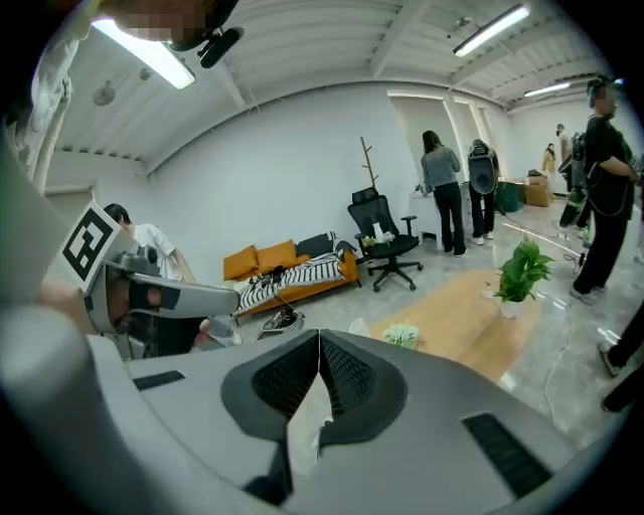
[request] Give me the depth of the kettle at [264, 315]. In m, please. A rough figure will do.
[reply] Kettle not visible
[request] Give a pixel on any flowers, and its distance along the optical axis in m.
[reply] [399, 335], 0.5 meters
[request] Range to point [216, 228]? In m, please. A rough figure will do.
[reply] 2.0
[request] From this vantage point, how far off is point [396, 229]? In m, please. A rough figure will do.
[reply] 1.8
